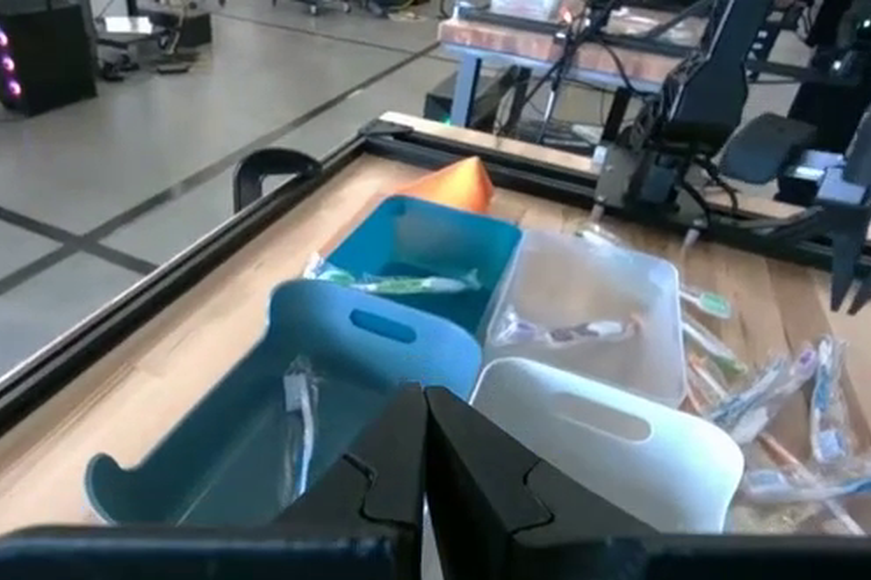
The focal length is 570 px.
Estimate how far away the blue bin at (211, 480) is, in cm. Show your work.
Real size ≈ 21.1 cm
Edges: (99, 513), (421, 312)
Apparent size = √((421 - 99)² + (513 - 312)²) = 380 px
Distance from the camera = focal length · real size / apparent size = 570 · 21.1 / 380 = 31.6 cm
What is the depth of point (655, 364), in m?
0.43
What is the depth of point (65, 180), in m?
2.48
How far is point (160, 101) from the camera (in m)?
3.39
